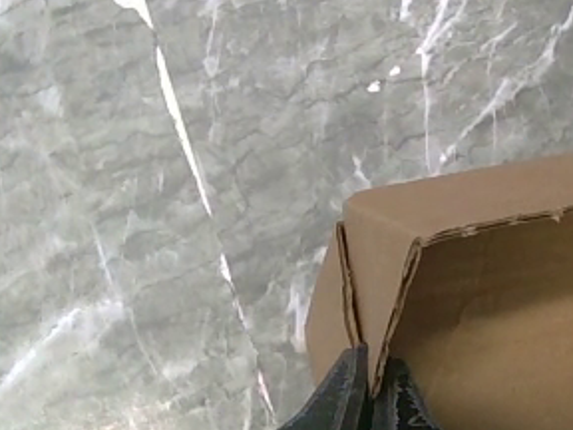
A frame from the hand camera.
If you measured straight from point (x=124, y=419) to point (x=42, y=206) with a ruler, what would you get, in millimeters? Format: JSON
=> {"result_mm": 73}
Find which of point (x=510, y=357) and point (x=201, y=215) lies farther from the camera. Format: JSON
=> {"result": "point (x=201, y=215)"}
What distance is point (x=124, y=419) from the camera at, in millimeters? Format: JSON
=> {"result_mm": 242}
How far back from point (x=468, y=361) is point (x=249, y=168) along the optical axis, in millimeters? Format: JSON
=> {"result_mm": 113}
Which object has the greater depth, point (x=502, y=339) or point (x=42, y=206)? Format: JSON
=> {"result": "point (x=42, y=206)"}
